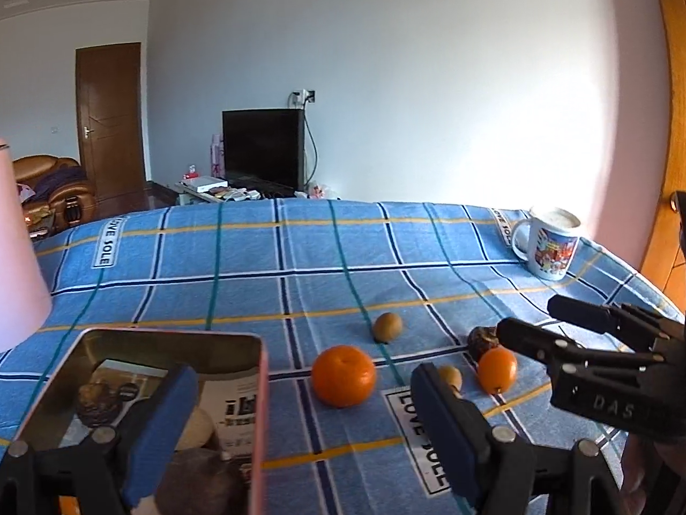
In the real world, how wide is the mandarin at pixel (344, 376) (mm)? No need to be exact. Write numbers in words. forty-six millimetres
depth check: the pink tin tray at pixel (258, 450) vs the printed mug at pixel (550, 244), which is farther the printed mug
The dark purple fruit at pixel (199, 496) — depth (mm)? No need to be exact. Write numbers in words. one hundred eighteen millimetres
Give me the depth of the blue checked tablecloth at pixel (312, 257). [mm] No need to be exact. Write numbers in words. four hundred three millimetres
